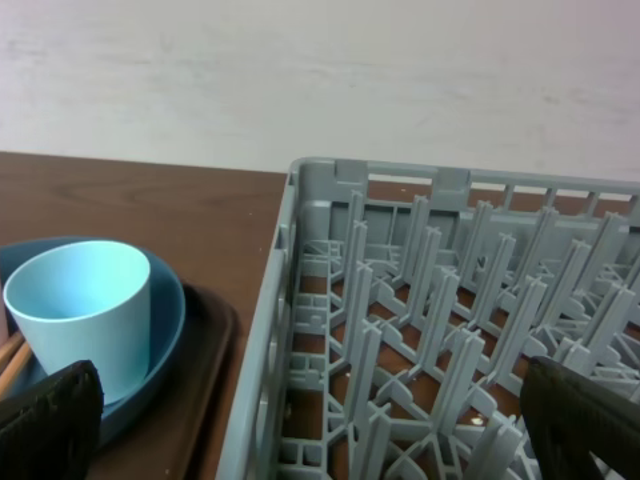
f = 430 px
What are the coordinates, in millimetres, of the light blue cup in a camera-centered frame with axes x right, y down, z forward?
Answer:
(-146, 35, 278)
